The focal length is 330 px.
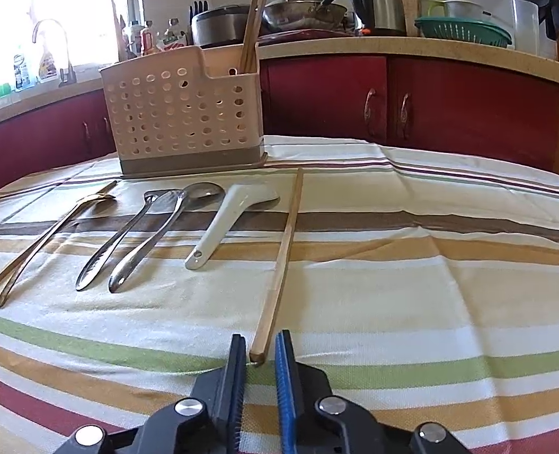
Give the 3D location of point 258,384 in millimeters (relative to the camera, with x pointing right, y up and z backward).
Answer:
(-7, -59, -112)

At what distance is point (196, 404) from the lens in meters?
0.07

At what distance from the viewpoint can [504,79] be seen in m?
0.45

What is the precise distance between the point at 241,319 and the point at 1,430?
12.7cm

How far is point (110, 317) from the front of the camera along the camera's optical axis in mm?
148

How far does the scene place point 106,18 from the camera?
124.5 cm

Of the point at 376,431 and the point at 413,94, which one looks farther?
the point at 413,94

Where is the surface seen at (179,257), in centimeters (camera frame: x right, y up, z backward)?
(-6.3, -1.8, -19.8)

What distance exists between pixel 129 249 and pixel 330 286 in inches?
5.50

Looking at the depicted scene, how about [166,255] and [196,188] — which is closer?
[166,255]

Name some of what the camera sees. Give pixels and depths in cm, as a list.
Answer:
- utensil basket (184,114): 33.1 cm

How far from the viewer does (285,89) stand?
2.661 ft

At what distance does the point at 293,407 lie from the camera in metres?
0.08

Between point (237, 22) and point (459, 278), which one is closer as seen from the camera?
point (459, 278)

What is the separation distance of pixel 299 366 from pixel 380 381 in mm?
37

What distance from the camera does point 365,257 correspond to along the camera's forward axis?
0.19 meters

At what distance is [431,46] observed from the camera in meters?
0.51

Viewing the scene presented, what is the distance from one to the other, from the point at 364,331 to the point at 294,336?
0.03 metres
